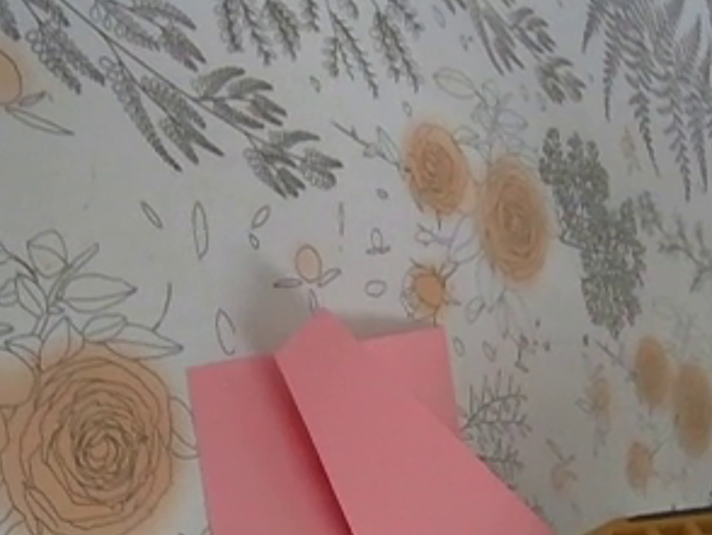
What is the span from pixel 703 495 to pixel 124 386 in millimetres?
295

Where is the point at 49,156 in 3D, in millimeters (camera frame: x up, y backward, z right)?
(23, -200, -63)

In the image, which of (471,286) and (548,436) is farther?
(548,436)

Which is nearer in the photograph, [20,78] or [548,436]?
[20,78]

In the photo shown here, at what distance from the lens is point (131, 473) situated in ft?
0.665

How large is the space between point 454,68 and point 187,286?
5.10 inches

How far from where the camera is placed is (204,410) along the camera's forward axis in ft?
0.720

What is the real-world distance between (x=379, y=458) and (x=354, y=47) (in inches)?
4.54

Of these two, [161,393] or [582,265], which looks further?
[582,265]

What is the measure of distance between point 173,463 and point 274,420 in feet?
0.100

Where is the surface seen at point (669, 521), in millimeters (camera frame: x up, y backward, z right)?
(-71, -259, 87)

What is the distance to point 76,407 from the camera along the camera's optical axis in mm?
195

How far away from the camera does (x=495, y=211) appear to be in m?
0.316

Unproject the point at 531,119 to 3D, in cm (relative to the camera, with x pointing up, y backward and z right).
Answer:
(5.0, -33.9, 6.1)

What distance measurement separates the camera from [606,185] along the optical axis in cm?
37.2

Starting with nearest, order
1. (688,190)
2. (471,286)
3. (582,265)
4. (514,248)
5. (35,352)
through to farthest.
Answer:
1. (35,352)
2. (471,286)
3. (514,248)
4. (582,265)
5. (688,190)

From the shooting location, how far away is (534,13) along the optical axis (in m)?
0.348

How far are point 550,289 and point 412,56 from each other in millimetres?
96

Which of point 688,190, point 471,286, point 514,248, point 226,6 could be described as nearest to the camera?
point 226,6

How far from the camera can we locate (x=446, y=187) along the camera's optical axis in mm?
298

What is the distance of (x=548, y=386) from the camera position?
0.327 metres

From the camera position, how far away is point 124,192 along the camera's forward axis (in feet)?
0.696
